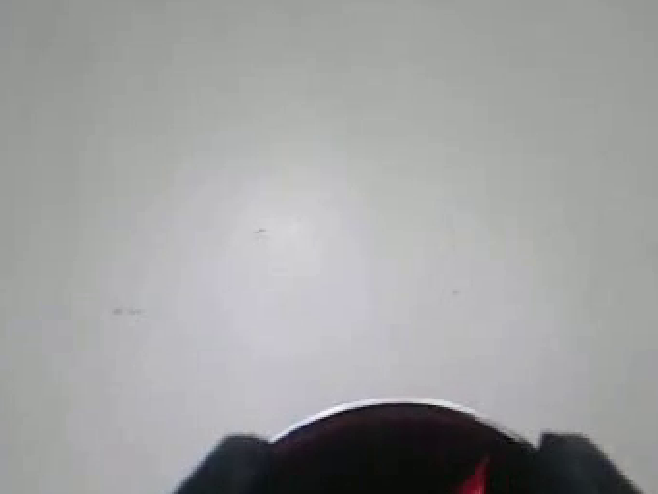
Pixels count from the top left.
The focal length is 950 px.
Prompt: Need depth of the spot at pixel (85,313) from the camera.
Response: About 0.258 m.

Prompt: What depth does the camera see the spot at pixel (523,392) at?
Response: The spot at pixel (523,392) sits about 0.228 m away.

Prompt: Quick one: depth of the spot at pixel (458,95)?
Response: Maybe 0.290 m.

